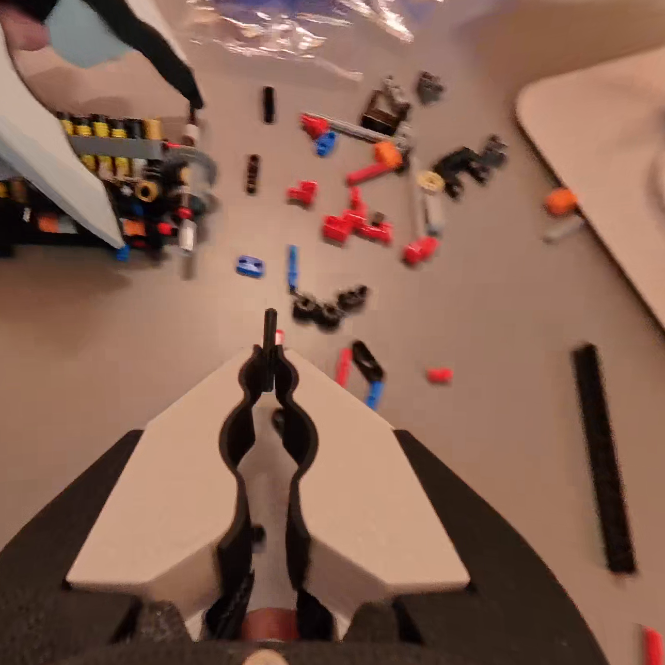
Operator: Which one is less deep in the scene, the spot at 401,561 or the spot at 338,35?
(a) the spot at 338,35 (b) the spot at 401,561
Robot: (b) the spot at 401,561
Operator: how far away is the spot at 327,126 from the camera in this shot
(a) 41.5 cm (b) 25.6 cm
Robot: (b) 25.6 cm
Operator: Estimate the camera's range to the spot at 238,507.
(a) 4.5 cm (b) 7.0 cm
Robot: (b) 7.0 cm
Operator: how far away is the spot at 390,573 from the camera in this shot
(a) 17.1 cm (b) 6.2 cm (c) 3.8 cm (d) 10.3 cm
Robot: (b) 6.2 cm
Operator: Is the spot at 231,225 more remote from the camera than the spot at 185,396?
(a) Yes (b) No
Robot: (a) Yes
